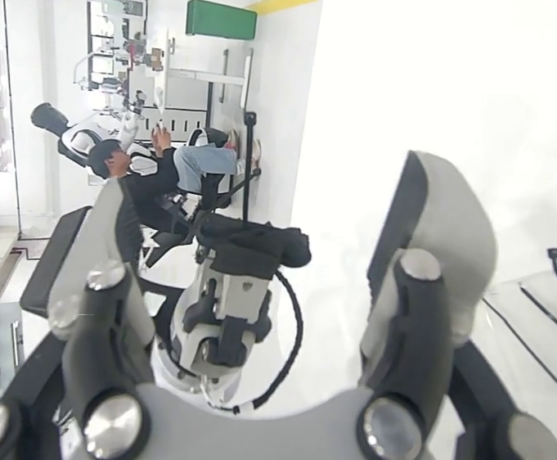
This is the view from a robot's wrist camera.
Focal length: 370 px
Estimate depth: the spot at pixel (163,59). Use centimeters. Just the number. 221.3
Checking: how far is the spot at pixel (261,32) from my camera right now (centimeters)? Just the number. 227.5
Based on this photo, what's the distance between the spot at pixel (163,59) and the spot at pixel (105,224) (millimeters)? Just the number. 2503
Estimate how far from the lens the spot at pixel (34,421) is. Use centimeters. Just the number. 7.5
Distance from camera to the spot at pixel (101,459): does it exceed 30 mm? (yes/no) Yes.
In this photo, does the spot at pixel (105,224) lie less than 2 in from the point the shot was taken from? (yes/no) No.
